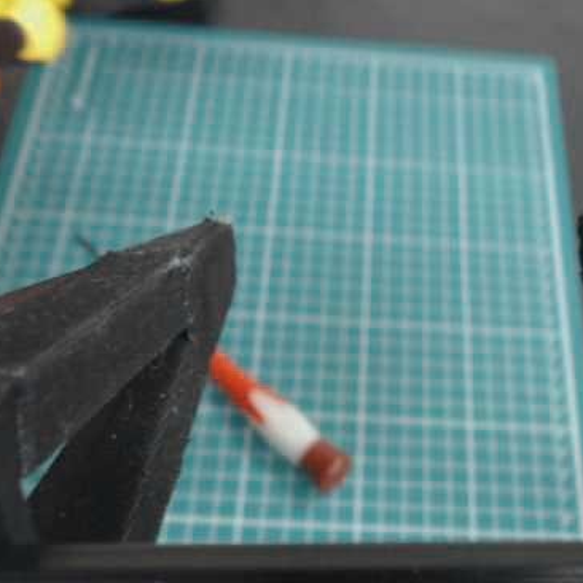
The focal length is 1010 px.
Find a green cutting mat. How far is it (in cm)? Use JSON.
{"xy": [402, 185], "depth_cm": 55.2}
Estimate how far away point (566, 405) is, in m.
0.481
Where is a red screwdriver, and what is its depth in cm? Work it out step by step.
Location: (281, 424)
Endpoints: (261, 436), (291, 405)
Size in the image = √((291 - 261)² + (436 - 405)²) = 43 px
True size ≈ 1.8 cm
Distance from the camera = focal length × true size / size in the image = 1010 × 1.8 / 43 = 42.3 cm
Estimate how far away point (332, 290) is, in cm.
50.3
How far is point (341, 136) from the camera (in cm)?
56.8
